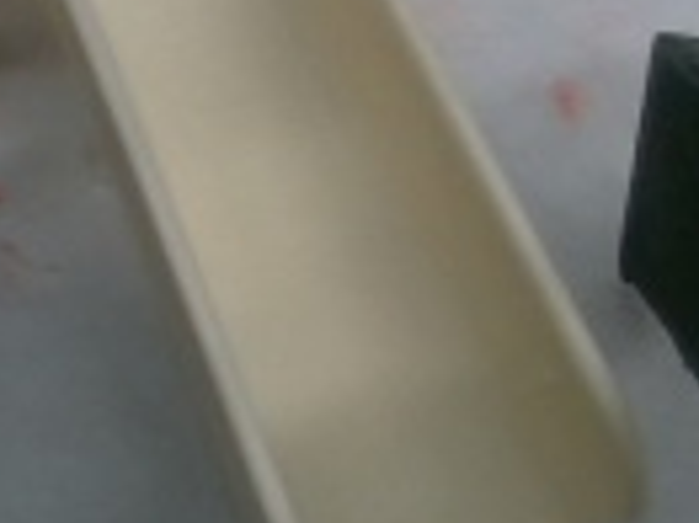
How far off is the point at [589, 360] from whoever took this picture, in cm? Around 10.8 centimeters
Need depth of the point at [429, 450] from the camera. (in cm) Around 10.5 centimeters
What's the depth of the point at [72, 493] in this frame, in cm? Around 10.0 centimeters
How much distance lies between the point at [429, 450] and the point at [637, 253], point to point, in cm? Around 2.6 centimeters
what depth is the point at [637, 253] at
(in cm) Around 10.7 centimeters
